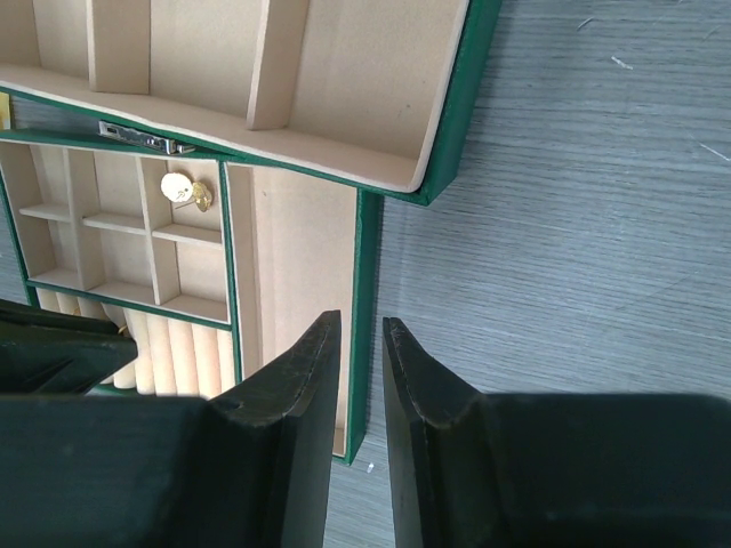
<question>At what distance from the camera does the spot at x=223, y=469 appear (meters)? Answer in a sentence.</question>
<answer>The camera is separated from the spot at x=223, y=469 by 0.043 m.</answer>
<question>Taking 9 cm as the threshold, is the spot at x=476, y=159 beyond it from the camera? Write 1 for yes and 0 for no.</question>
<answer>1</answer>
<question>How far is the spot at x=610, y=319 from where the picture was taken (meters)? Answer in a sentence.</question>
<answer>Seen from the camera, the spot at x=610, y=319 lies at a depth of 0.189 m.</answer>
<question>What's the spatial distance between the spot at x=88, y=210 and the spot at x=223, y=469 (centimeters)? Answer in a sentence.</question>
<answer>In the real scene, the spot at x=88, y=210 and the spot at x=223, y=469 are separated by 25.2 cm, point to point.</answer>
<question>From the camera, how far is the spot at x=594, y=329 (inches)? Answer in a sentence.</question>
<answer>The camera sees the spot at x=594, y=329 at a depth of 7.6 in.</answer>
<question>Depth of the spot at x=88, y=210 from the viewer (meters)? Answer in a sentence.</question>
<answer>Along the camera's viewing axis, the spot at x=88, y=210 is 0.245 m out.</answer>
